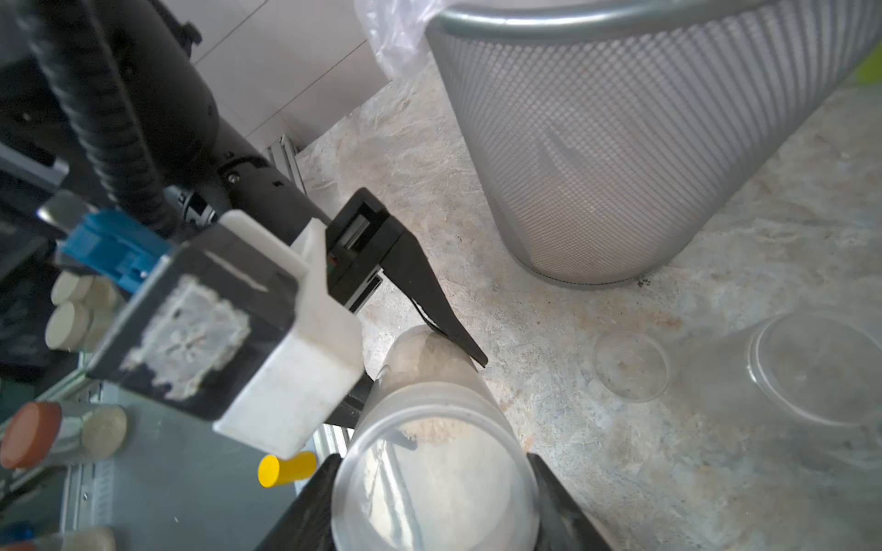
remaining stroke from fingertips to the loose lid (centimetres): 18.5
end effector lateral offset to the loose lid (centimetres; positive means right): 20.1
